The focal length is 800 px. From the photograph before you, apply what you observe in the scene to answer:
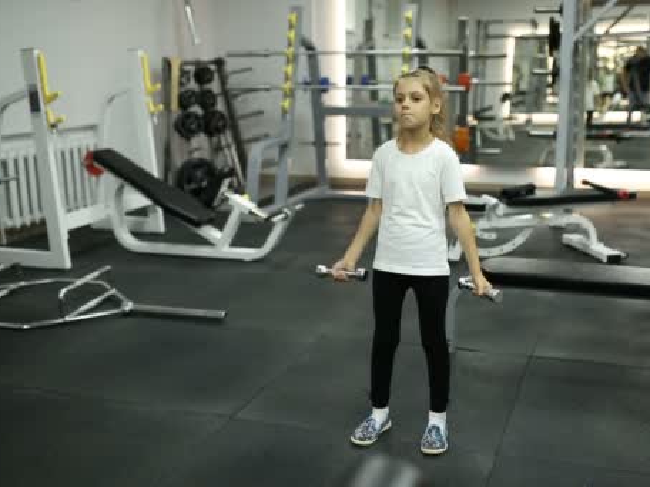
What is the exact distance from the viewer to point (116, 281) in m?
3.96

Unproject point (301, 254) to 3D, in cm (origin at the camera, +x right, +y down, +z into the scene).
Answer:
(-13, 6, 446)

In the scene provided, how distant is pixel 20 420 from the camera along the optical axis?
2414 mm

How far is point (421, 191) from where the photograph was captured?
193 cm

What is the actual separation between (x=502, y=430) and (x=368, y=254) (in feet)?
7.42

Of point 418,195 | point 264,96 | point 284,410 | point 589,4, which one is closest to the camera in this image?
point 418,195

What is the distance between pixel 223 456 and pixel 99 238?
9.93 feet

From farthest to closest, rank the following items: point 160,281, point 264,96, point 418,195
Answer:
point 264,96
point 160,281
point 418,195

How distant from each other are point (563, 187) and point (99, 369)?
265cm

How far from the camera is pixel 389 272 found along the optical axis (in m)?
2.00

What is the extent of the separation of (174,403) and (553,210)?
2.40 m

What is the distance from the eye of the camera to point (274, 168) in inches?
273

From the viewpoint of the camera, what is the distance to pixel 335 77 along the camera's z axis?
669 cm

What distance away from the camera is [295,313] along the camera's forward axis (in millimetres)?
3388

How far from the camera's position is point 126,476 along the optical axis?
2.06m

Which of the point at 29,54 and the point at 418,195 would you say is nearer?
the point at 418,195

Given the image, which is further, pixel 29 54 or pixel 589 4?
pixel 589 4

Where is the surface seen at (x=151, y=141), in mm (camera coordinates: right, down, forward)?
(-1017, -600, 4743)

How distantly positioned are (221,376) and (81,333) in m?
0.79

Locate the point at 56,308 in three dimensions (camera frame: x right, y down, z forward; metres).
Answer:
(-1.17, 0.28, 3.53)

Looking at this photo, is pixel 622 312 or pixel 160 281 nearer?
pixel 622 312

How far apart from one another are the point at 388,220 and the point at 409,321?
1.31 meters

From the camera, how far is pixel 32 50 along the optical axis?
3.85 meters
